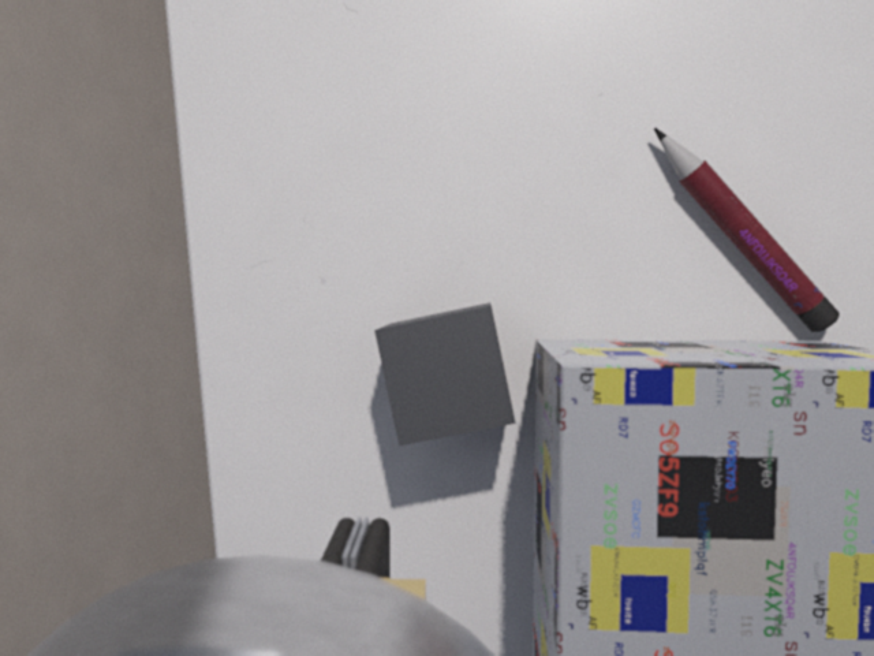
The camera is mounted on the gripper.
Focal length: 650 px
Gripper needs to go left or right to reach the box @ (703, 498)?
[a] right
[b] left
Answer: [a]
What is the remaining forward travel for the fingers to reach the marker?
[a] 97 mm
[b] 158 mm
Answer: [a]
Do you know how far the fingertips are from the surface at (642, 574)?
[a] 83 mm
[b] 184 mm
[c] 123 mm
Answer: [a]
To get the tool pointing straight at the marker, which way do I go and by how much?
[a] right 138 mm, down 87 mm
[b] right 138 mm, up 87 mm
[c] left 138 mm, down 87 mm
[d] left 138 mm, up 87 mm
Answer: [b]
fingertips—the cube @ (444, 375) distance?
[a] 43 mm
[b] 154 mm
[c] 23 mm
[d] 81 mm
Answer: [d]
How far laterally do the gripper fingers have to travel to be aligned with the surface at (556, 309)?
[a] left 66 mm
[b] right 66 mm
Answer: [b]
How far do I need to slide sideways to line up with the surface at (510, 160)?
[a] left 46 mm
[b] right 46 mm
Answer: [b]
